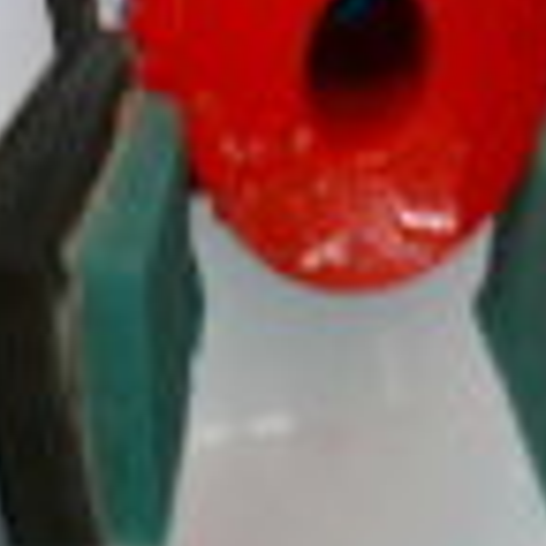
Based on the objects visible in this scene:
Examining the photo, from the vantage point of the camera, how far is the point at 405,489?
268 millimetres

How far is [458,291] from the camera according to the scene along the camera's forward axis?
0.241 m

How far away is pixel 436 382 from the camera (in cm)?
25.7

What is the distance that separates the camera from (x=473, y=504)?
0.878 ft

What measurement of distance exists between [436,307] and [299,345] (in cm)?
6.2

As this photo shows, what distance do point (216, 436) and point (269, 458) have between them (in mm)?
28

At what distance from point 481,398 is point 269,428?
0.102m

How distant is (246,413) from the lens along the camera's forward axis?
10.36 inches

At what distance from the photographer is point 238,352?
9.95 inches

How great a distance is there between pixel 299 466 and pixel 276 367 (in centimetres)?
5.4

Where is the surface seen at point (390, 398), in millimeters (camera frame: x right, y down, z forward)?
(55, 58, 259)

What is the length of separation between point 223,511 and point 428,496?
103 mm

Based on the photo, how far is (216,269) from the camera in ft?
0.784

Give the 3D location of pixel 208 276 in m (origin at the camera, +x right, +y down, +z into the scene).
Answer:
(-0.027, 0.002, 0.240)

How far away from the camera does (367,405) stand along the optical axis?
0.855ft

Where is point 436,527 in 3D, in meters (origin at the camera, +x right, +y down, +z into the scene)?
(0.083, 0.130, 0.270)

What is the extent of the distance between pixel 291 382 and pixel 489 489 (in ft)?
0.382

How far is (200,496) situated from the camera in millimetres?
274
